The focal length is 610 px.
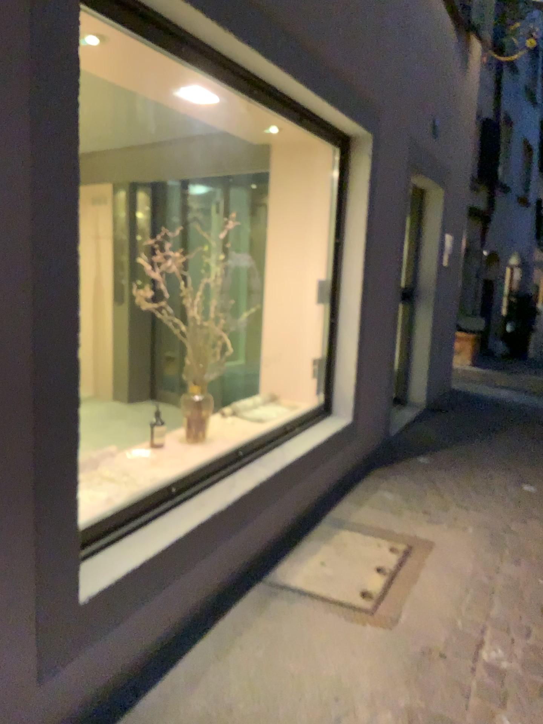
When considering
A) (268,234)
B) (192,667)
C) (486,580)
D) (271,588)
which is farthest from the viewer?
(268,234)

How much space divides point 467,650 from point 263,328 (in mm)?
2268

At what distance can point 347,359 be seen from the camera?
373cm

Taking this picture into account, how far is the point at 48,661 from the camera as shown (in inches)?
62.0

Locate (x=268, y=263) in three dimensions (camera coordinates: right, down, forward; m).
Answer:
(-0.01, -0.57, 3.83)

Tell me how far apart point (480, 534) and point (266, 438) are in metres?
1.19

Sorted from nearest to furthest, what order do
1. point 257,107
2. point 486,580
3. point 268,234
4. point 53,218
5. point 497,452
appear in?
1. point 53,218
2. point 486,580
3. point 257,107
4. point 268,234
5. point 497,452

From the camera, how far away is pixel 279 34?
245 centimetres

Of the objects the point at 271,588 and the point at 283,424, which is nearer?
the point at 271,588

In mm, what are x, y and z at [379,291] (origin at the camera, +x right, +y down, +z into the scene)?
(717, -414, 4023)

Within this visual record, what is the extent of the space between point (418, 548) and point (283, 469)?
2.41 feet

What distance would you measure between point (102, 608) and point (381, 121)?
316 centimetres

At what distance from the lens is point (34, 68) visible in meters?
1.35

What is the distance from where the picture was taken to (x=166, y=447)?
9.02 ft

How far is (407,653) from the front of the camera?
2076 mm

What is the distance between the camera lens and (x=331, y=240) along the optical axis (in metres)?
3.65

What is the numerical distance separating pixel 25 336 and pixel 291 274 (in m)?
2.56

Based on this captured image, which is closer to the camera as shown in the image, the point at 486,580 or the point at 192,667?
the point at 192,667

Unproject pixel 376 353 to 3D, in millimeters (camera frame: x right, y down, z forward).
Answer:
(719, -4, 4141)

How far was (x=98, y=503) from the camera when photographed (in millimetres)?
2070

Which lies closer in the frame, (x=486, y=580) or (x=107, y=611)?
(x=107, y=611)

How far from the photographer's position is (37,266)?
4.58ft

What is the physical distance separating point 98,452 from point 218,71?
5.34 feet
